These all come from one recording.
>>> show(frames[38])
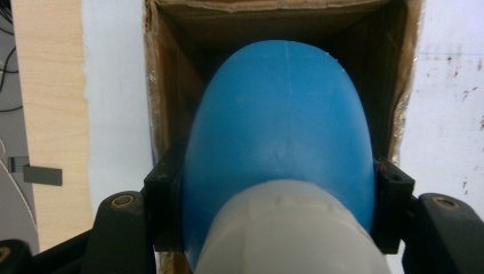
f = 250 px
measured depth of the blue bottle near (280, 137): 2.6 inches
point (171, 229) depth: 2.9 inches
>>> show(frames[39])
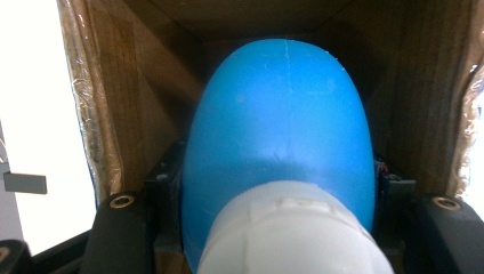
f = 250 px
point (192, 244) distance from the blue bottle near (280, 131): 1.7 inches
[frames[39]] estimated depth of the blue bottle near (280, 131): 2.6 inches
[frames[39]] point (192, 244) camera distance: 3.0 inches
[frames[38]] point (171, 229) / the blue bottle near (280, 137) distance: 1.7 inches
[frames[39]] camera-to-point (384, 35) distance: 4.1 inches
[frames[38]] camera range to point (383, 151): 3.5 inches
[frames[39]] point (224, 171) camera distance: 2.7 inches
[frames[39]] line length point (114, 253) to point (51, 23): 10.6 inches
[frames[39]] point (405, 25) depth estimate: 3.7 inches
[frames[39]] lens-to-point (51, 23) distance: 9.1 inches
